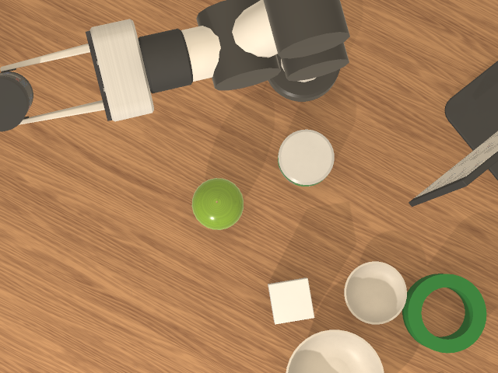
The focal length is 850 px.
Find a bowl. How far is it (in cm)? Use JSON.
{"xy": [375, 293], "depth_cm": 130.3}
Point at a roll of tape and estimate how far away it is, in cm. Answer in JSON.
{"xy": [469, 322], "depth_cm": 126.5}
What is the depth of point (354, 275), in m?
1.294
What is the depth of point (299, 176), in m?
1.289
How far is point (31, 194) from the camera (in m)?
1.322
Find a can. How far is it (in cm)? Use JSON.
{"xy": [306, 158], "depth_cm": 129.1}
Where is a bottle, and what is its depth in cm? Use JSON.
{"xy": [14, 99], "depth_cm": 96.5}
